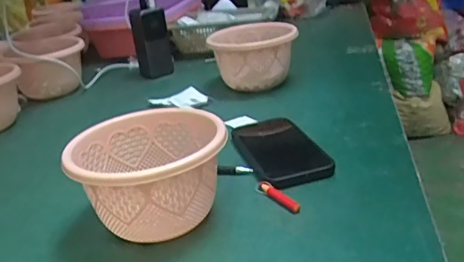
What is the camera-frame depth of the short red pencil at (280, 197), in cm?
48.5
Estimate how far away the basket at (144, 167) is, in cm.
46.5
